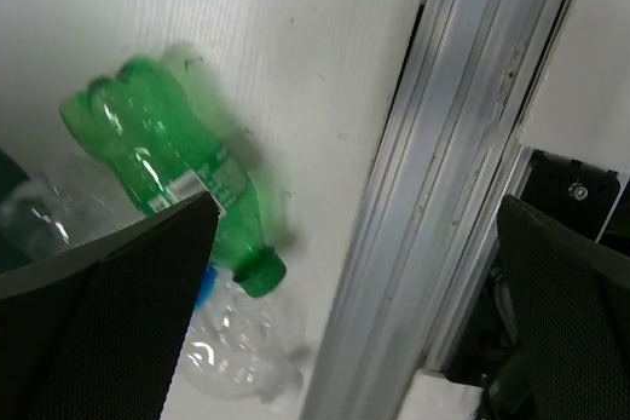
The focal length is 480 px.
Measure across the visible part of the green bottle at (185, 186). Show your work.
Real span: about 15.6 cm
Edges: (101, 77), (267, 291)
Span in pixels = sqrt((267 - 101)^2 + (291 - 77)^2) = 271 px
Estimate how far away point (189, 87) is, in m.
0.296
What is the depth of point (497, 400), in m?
0.254
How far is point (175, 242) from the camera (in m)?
0.121
